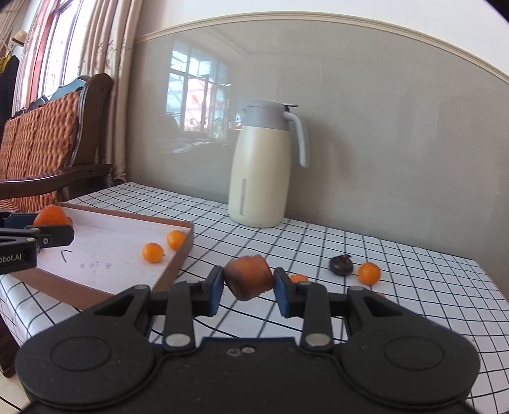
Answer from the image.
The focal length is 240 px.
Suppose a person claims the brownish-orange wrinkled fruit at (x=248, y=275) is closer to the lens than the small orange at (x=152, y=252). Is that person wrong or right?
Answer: right
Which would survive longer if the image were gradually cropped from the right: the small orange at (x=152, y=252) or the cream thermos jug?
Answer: the small orange
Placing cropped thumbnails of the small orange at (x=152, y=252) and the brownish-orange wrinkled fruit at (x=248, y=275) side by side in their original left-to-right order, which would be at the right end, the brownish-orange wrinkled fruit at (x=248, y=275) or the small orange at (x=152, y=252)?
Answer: the brownish-orange wrinkled fruit
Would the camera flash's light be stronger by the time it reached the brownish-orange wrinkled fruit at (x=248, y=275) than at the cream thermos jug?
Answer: yes
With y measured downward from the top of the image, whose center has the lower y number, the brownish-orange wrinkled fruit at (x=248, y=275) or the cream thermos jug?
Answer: the cream thermos jug
